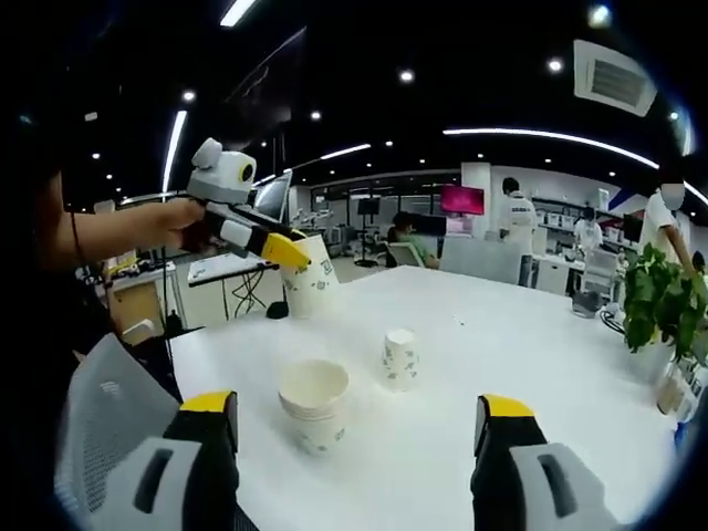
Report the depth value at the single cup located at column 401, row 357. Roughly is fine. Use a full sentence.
The scene depth at the single cup located at column 401, row 357 is 33 cm.
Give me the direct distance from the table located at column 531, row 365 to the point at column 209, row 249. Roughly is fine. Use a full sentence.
The direct distance between the table located at column 531, row 365 and the point at column 209, row 249 works out to 60 cm.
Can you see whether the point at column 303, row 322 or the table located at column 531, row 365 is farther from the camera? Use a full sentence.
In this photo, of the point at column 303, row 322 and the table located at column 531, row 365, the more distant one is the point at column 303, row 322.
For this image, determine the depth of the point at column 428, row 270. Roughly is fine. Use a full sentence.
The point at column 428, row 270 sits 122 cm from the camera.
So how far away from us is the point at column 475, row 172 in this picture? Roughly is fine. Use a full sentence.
The depth of the point at column 475, row 172 is 434 cm.
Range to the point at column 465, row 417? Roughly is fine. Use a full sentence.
In camera coordinates, the point at column 465, row 417 has a depth of 27 cm.
